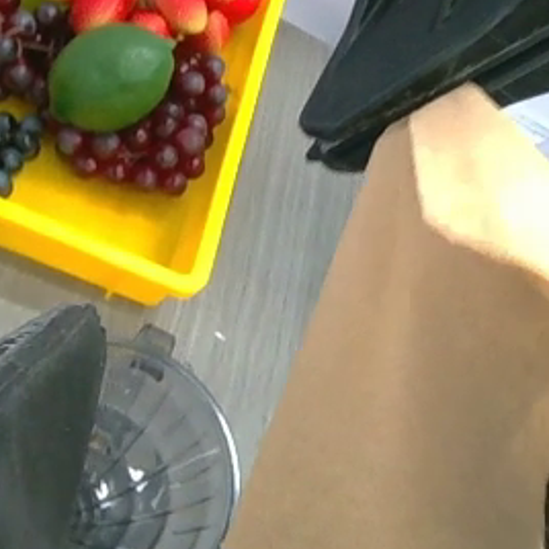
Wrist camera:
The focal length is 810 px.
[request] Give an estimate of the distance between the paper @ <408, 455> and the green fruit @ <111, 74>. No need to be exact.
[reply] 17in.
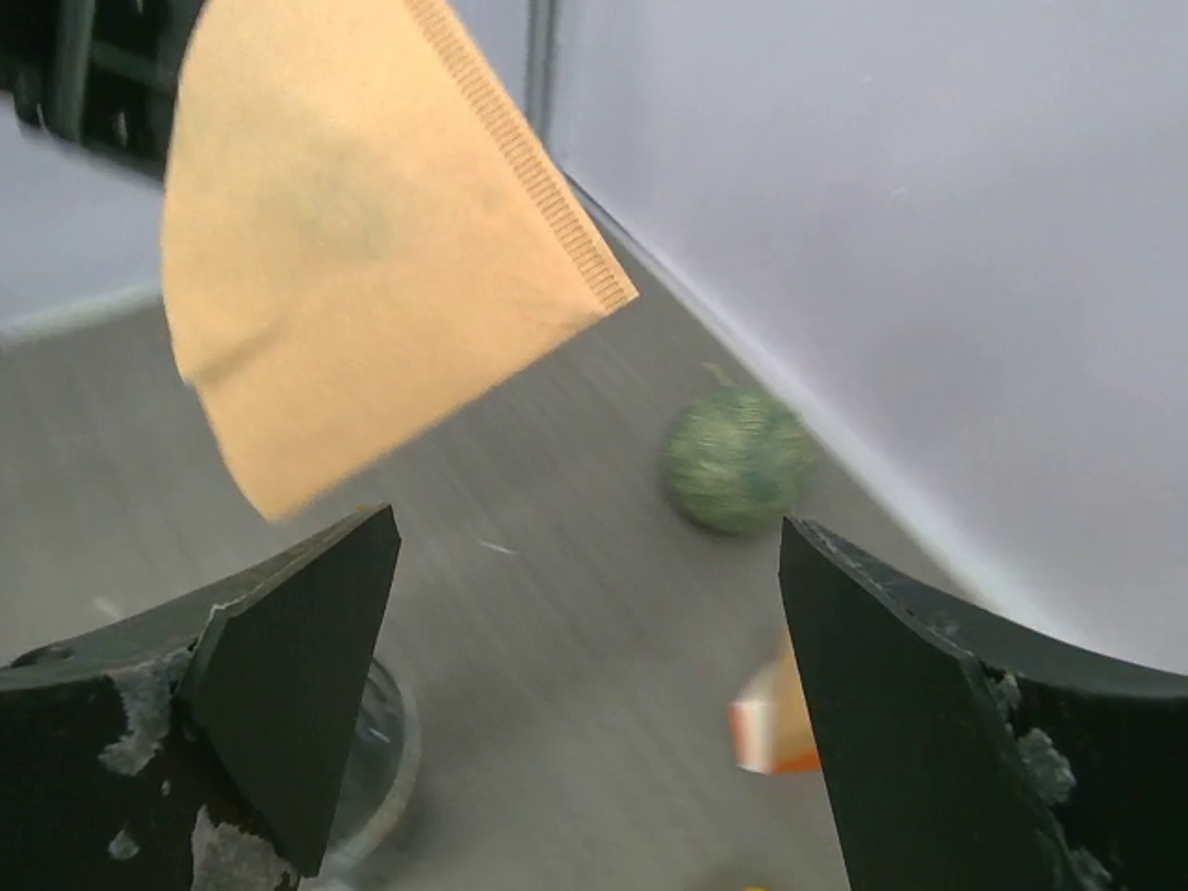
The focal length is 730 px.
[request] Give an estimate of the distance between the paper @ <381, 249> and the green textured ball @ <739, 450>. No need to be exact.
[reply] 16in.
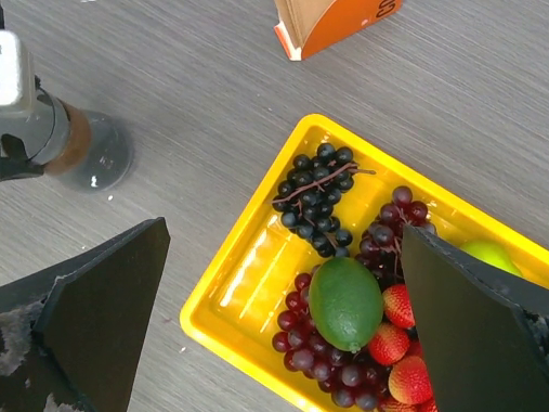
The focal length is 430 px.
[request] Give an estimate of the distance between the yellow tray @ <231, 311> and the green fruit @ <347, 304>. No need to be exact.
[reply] 6in.
